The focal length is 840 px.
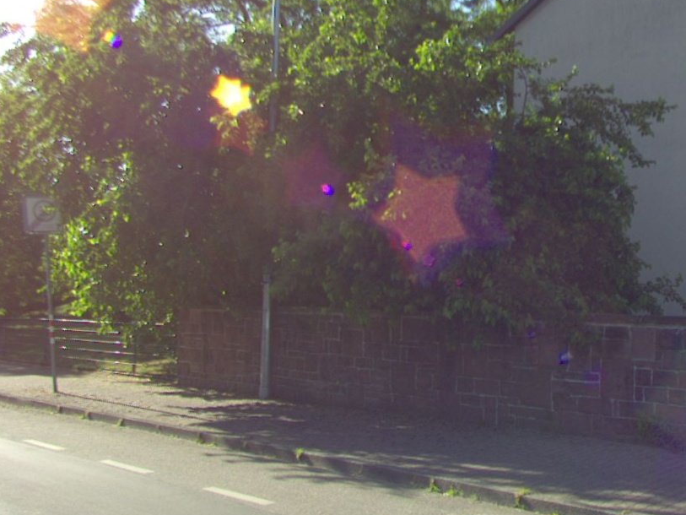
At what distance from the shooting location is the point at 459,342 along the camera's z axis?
10738mm

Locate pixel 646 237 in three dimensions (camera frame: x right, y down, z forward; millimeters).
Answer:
(5875, -390, 15663)

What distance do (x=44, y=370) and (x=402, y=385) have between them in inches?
472

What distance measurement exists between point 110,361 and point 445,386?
38.3 ft

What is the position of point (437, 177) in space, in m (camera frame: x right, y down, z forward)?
(1.21, -0.98, 10.65)

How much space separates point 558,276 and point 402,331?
2.26 metres

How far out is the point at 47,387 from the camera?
669 inches

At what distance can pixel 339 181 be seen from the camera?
12127mm

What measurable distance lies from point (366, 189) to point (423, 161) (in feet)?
4.08

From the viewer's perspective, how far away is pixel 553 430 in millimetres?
9530

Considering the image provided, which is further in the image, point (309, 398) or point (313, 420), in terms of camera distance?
point (309, 398)

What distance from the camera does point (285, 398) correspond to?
44.4ft

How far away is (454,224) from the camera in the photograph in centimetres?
984

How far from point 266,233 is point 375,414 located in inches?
114

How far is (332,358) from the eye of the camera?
12758 millimetres

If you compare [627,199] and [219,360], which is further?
[219,360]

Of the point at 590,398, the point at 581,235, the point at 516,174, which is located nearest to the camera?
the point at 590,398

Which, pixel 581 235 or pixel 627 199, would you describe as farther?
pixel 581 235

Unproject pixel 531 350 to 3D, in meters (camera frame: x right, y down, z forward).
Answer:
(2.26, 1.09, 9.86)

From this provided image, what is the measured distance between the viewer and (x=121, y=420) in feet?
40.3

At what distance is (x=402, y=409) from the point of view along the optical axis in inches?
453

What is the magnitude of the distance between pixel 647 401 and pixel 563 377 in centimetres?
115

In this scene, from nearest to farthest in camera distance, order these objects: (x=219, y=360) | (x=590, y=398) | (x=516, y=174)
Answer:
(x=590, y=398) → (x=516, y=174) → (x=219, y=360)
